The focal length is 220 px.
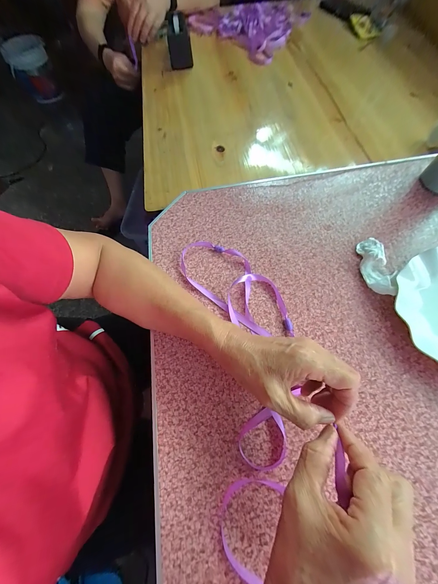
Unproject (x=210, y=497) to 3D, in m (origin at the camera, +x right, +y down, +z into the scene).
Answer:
(-0.009, 0.219, 0.237)

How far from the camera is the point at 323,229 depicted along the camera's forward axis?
14.20 inches

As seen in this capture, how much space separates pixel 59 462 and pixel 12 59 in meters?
2.81

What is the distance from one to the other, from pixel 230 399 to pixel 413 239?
0.36 m

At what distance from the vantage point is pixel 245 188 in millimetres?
402

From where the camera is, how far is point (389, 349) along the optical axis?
0.29 m

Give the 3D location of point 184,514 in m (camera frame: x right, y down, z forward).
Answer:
(-0.036, 0.231, 0.232)

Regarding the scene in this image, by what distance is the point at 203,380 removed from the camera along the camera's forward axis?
11.15 inches

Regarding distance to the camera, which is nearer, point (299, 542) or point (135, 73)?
point (299, 542)

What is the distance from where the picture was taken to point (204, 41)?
2.025ft

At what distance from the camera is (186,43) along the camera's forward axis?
566mm

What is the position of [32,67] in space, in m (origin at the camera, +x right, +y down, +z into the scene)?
(-1.386, -1.674, 1.660)

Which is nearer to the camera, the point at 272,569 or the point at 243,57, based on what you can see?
the point at 272,569

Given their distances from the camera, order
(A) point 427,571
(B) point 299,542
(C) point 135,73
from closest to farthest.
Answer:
(B) point 299,542
(A) point 427,571
(C) point 135,73

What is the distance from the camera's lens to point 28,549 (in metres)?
0.16

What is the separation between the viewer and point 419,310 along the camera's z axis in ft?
0.96

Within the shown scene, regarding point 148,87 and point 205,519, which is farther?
point 148,87

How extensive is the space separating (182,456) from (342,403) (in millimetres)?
182

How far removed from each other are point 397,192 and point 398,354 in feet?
0.93

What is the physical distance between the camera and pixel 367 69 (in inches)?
21.69

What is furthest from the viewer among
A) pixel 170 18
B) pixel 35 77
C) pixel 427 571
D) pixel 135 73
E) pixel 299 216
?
pixel 35 77

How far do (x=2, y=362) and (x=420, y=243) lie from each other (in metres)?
0.52

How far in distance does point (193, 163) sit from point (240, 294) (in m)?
0.34
